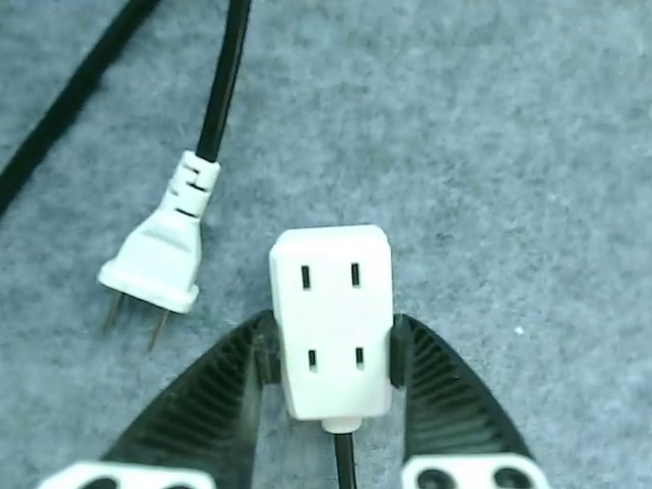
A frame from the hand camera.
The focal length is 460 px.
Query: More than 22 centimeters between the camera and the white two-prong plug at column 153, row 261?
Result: no
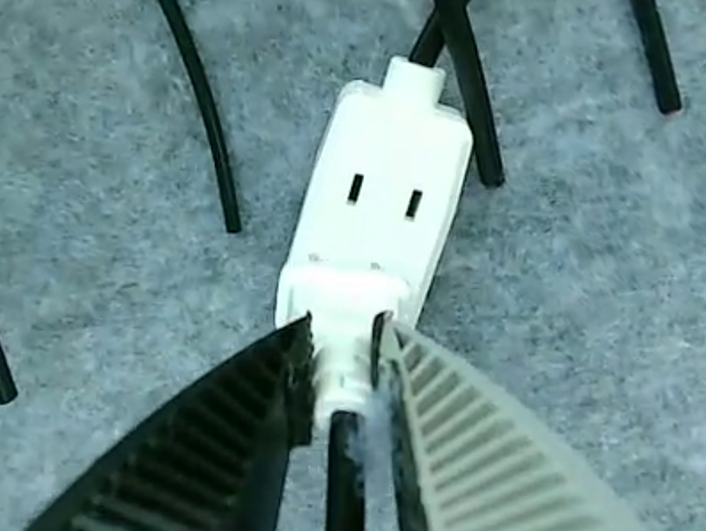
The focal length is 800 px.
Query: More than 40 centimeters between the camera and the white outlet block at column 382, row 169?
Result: no
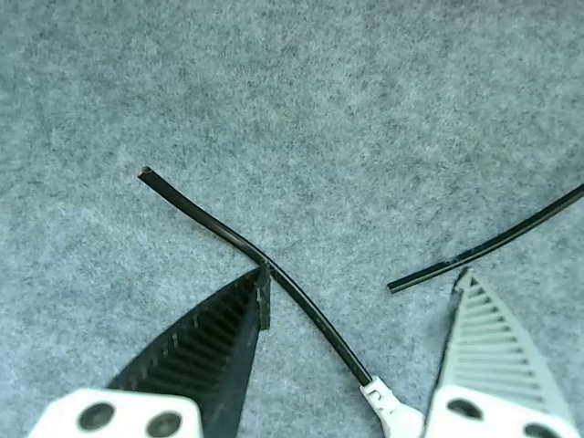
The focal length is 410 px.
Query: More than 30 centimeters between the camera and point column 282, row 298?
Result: no
